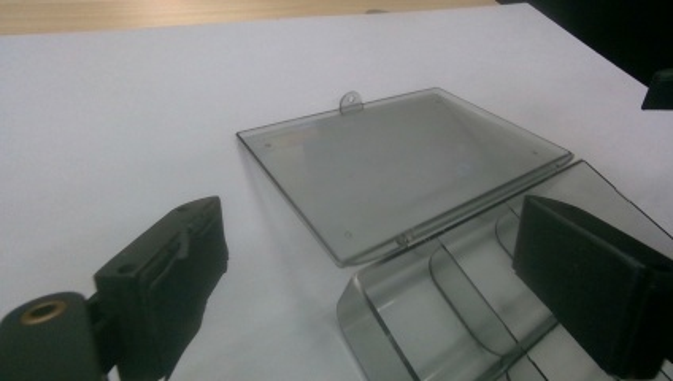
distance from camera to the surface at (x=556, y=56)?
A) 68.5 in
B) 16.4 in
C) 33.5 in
B
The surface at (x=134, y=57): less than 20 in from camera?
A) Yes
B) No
A
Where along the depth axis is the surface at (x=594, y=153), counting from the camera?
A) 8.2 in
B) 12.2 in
B
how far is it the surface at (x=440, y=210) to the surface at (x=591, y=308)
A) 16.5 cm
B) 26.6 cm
A
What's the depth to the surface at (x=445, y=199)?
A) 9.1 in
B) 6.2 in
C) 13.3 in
A
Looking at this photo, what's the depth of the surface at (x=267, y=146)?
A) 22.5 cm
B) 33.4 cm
A
